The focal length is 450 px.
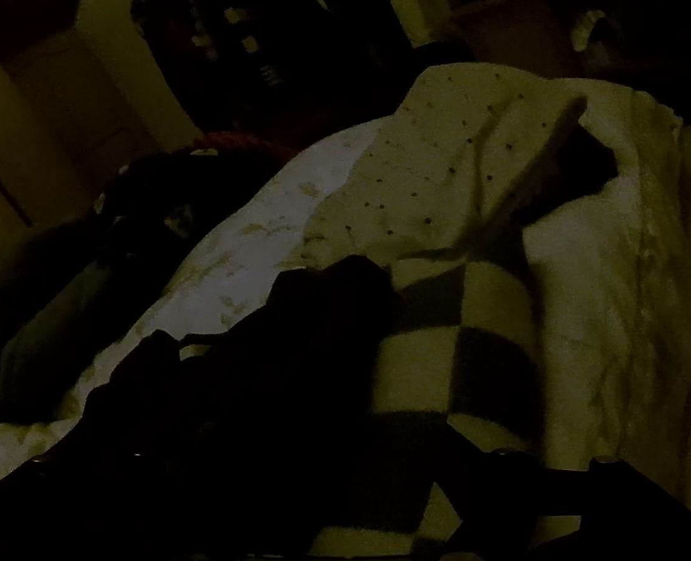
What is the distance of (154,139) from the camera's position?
8.507ft

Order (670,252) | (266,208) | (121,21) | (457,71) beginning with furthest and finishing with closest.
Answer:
(121,21), (266,208), (457,71), (670,252)

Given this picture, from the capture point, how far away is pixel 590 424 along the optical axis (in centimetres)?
16.4

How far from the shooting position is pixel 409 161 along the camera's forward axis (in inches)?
13.40

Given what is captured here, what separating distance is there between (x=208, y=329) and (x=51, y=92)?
8.018 feet

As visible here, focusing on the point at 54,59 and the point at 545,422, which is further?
the point at 54,59

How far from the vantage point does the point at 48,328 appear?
528 mm

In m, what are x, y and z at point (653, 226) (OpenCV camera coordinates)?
(0.192, -0.038, 0.241)

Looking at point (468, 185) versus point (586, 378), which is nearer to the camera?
point (586, 378)

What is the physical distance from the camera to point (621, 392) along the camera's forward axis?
174 mm

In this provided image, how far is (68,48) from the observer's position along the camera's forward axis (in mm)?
2126

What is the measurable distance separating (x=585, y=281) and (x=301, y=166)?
0.46 meters

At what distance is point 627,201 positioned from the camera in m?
0.26

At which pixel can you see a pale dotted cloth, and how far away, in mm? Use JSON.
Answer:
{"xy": [435, 167], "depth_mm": 317}

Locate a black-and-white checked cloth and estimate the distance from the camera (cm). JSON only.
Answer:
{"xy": [459, 339], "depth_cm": 17.6}

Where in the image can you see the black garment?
(250, 388)

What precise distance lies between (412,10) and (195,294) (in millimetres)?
1164

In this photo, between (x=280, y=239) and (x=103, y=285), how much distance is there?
0.873 ft

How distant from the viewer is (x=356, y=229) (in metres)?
0.32

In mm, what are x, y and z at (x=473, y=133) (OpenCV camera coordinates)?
(92, -106, 312)
